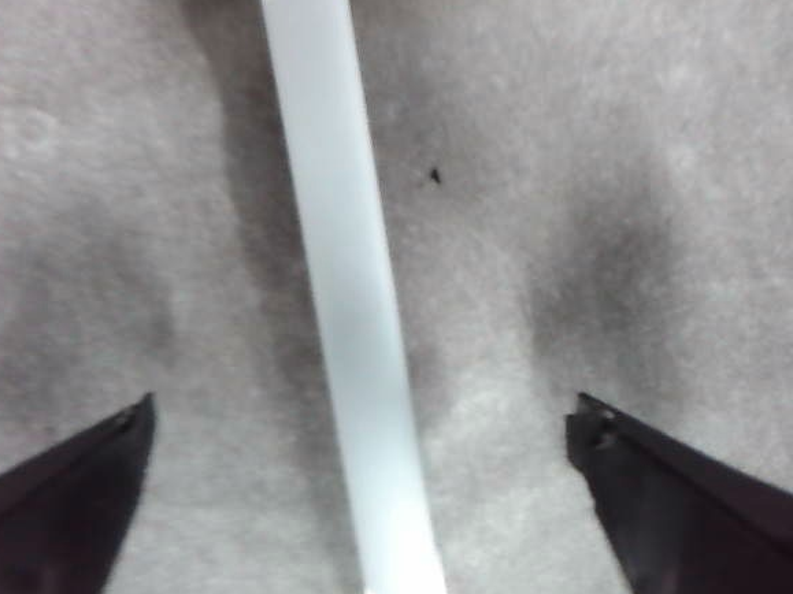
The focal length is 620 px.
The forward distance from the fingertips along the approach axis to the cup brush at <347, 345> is 0.02 m.
